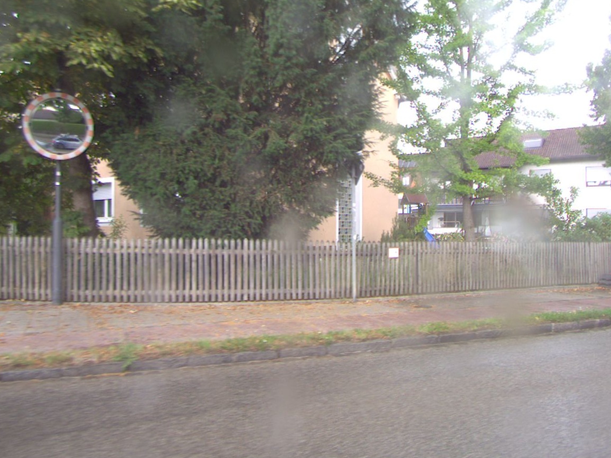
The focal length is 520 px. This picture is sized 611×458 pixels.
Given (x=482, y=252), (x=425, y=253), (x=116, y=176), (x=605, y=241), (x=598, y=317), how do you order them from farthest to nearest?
(x=605, y=241) → (x=482, y=252) → (x=425, y=253) → (x=116, y=176) → (x=598, y=317)

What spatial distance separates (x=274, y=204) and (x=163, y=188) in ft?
6.61

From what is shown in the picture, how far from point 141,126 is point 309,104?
266 cm

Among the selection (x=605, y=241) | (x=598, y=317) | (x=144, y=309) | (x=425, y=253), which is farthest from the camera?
(x=605, y=241)

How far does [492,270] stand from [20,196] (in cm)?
1053

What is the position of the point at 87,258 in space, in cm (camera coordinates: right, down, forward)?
(-393, 52, 927)

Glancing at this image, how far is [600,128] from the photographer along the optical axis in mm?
20878

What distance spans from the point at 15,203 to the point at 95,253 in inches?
148

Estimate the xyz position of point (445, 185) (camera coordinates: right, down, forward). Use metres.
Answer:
(3.09, -0.91, 11.53)

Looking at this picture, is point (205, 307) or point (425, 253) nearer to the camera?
point (205, 307)

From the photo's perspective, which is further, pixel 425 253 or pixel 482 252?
pixel 482 252

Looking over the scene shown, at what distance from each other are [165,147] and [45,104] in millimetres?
1835

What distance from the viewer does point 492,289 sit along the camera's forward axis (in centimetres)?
1114

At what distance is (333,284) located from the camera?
9.29m

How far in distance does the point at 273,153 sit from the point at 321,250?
6.04 ft

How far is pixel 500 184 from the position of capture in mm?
12697

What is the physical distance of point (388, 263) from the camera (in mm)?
9874

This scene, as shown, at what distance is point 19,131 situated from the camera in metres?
7.41

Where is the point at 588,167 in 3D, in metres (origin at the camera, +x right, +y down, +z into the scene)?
(19.82, -4.16, 37.07)

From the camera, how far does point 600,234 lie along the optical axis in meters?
14.8

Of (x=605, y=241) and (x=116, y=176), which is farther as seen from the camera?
(x=605, y=241)

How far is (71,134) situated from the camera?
7.81m

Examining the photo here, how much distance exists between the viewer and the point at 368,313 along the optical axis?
25.8ft
